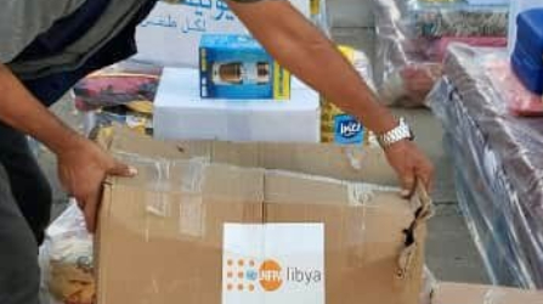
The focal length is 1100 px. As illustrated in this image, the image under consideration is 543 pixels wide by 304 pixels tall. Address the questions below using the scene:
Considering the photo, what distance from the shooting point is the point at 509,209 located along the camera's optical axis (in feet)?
7.86

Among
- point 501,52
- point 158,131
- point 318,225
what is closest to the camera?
point 318,225

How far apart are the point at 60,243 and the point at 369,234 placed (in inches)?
27.2

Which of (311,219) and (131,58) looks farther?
(131,58)

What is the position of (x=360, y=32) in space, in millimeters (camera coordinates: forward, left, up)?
(4859, -392, 528)

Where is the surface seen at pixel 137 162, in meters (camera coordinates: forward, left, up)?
(1.69, 0.20, -0.02)

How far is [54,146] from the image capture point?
1.55m

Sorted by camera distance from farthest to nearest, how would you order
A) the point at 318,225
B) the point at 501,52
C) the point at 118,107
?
the point at 501,52 > the point at 118,107 > the point at 318,225

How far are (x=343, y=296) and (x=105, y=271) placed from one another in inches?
13.7

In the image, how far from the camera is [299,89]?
6.96 ft

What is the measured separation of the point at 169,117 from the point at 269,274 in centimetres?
51

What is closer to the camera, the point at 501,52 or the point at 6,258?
the point at 6,258

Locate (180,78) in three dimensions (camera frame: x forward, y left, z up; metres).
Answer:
(2.22, 0.18, 0.15)

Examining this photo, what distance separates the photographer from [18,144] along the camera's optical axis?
1.88 m

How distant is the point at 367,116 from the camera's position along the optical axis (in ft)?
5.50

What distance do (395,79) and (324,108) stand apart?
5.36 feet

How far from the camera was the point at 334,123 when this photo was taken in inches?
85.3

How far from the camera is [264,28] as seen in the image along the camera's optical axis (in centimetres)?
164

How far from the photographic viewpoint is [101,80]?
2.52 metres

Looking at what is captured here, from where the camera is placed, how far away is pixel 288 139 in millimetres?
2033

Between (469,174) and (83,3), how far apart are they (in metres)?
1.62

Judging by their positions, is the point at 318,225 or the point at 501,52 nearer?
the point at 318,225

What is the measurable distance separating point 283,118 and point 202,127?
149 mm
